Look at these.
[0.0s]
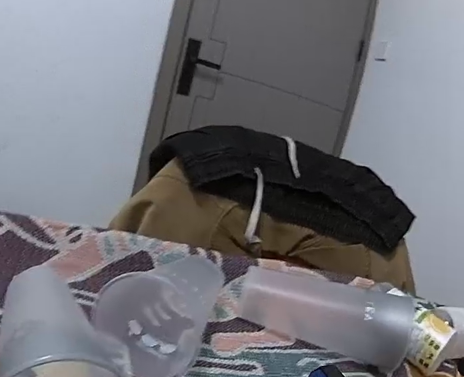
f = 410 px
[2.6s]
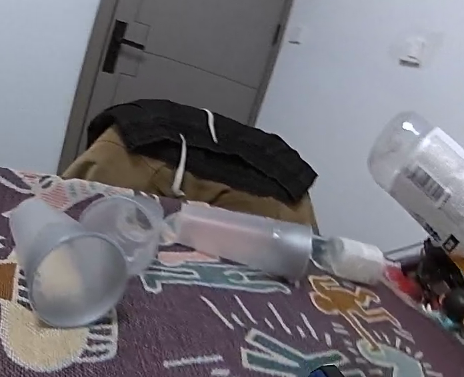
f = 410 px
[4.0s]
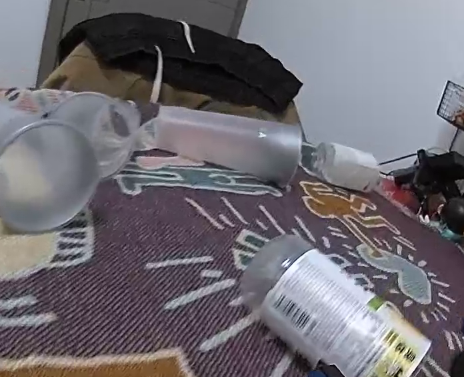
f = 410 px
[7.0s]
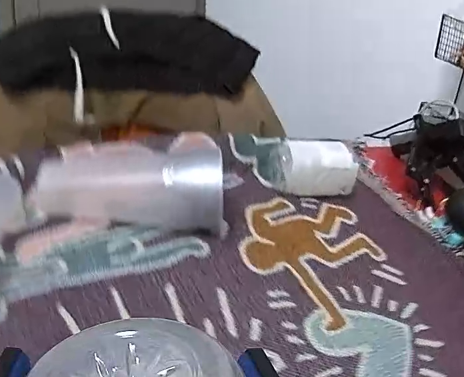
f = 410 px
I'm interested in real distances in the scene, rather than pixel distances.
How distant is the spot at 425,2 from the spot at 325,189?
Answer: 67.7 centimeters
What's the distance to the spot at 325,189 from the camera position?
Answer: 51.4 centimeters
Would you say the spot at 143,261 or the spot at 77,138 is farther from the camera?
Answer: The spot at 77,138
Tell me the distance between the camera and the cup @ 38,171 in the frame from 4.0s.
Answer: 26.3 centimeters
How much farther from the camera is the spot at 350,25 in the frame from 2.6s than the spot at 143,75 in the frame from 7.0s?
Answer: 89.5 centimeters
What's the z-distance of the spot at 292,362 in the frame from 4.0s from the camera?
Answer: 25.2 centimeters
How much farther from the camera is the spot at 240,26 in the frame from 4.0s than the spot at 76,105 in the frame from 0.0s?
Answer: 38.8 centimeters
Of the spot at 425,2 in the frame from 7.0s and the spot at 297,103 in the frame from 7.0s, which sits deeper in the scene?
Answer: The spot at 297,103 in the frame from 7.0s
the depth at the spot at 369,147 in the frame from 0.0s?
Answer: 168.6 centimeters
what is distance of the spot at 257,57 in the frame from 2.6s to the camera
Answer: 196.4 centimeters
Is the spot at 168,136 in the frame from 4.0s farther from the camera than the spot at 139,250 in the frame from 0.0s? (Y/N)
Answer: Y
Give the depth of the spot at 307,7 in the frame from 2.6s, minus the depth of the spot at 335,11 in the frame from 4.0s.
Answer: 42.0 centimeters
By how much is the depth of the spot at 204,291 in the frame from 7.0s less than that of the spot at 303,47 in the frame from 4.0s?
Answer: 120.9 centimeters
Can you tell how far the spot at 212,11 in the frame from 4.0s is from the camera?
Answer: 182.4 centimeters
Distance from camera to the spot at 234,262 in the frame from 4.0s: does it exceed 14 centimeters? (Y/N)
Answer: Y
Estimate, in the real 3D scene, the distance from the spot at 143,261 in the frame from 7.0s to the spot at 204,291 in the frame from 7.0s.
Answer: 6.5 centimeters
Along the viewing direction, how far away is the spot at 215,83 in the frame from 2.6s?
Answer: 191.4 centimeters
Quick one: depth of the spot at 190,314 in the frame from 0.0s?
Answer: 27.1 centimeters
